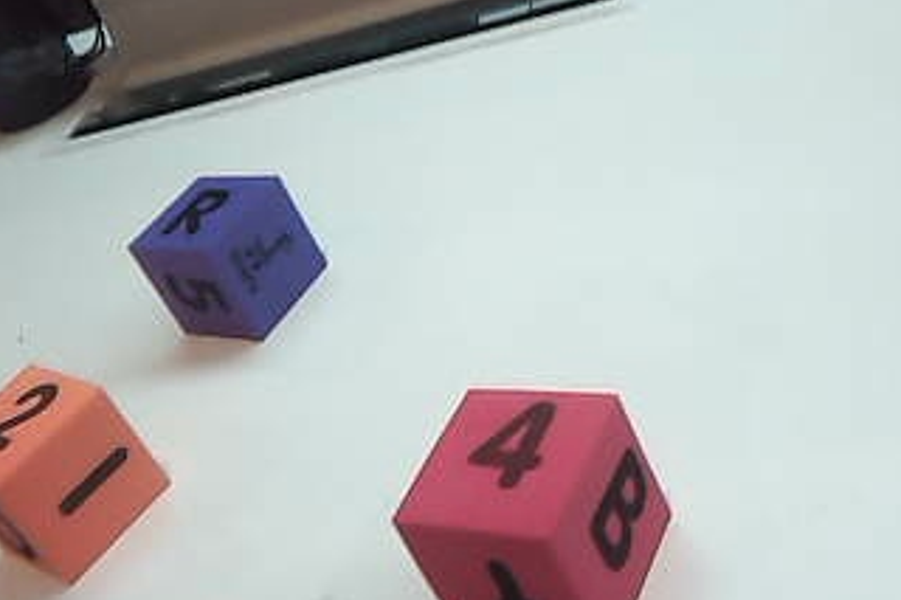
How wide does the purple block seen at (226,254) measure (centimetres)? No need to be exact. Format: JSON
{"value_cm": 7}
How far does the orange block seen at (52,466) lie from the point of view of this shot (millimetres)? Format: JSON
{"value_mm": 444}
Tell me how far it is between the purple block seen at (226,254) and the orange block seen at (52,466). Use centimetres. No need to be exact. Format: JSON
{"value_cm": 11}
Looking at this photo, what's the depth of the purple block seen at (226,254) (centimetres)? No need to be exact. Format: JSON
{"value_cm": 52}
